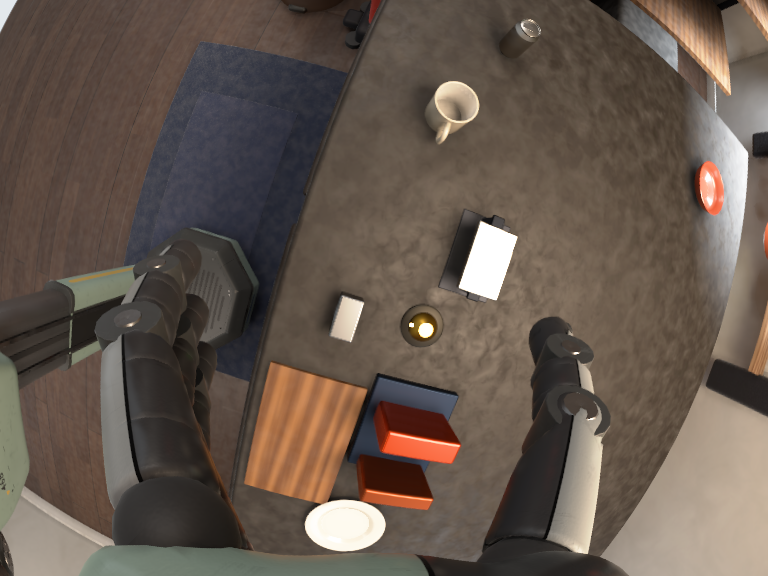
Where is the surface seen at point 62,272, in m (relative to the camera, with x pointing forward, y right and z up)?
(1.435, -1.834, 0.088)

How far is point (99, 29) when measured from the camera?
1.227 m

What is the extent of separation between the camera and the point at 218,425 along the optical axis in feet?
5.509

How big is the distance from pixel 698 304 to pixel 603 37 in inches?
36.39

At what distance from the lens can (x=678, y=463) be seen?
5.059 feet

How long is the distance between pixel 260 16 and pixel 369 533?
2250mm

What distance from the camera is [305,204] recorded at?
699mm

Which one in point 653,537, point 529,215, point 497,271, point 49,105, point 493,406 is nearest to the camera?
point 497,271

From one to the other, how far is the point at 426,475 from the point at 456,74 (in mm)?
980

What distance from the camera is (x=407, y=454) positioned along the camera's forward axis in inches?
24.92

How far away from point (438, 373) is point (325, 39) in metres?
1.638

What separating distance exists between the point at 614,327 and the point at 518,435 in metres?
0.400

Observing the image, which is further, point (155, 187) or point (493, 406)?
point (155, 187)

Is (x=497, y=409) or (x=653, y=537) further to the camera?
(x=653, y=537)

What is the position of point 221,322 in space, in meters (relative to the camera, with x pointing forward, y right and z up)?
(1.357, -0.671, -0.143)

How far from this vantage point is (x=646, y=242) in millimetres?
817

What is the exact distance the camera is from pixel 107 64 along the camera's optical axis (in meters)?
1.290

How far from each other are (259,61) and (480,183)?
4.548ft

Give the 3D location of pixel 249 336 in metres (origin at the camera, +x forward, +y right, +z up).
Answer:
(1.618, -0.649, -0.234)

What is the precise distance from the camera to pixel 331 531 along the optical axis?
2.693 feet

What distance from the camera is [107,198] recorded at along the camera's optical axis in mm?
1425

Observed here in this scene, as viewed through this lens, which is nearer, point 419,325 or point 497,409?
point 419,325

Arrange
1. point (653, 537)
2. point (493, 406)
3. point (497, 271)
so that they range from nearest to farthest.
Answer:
point (497, 271) → point (493, 406) → point (653, 537)
